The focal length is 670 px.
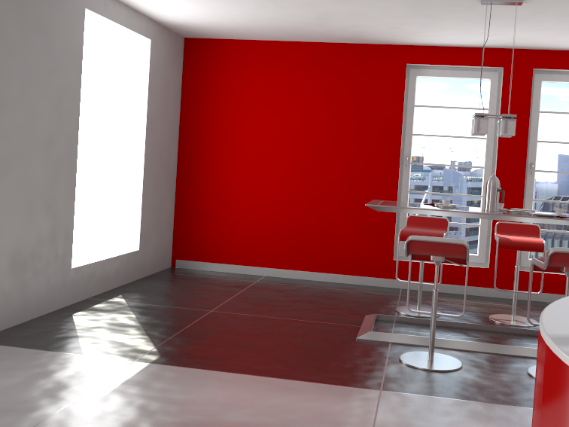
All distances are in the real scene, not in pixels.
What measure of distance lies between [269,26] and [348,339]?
327cm

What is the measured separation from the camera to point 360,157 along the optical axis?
23.5 ft

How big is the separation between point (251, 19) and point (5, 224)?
117 inches

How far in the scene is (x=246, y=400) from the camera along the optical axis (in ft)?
11.8

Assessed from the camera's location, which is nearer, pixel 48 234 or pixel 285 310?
pixel 48 234

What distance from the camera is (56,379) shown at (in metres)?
3.75

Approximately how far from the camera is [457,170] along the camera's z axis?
7.08 metres

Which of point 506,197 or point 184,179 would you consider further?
point 184,179

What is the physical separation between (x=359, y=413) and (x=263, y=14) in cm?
386

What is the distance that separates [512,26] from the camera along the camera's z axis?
579 centimetres

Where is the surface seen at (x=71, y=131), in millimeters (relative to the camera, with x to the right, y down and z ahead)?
(-1679, -651, 5329)

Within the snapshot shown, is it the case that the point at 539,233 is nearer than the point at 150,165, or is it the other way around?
the point at 539,233

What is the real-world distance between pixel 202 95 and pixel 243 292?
239cm

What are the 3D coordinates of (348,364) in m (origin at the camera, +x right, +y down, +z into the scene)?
(0.42, 0.97, 4.32)

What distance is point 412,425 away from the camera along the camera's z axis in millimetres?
3344

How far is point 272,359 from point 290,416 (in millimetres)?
952

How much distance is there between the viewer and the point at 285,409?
137 inches

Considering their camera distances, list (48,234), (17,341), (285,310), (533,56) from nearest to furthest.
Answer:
(17,341) → (48,234) → (285,310) → (533,56)

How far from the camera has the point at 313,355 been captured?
447 centimetres

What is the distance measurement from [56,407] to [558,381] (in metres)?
2.60

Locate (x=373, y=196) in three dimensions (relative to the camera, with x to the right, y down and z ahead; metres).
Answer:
(0.96, -0.19, 7.16)

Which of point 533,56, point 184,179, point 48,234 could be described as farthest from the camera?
point 184,179

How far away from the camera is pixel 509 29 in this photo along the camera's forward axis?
5.91 meters
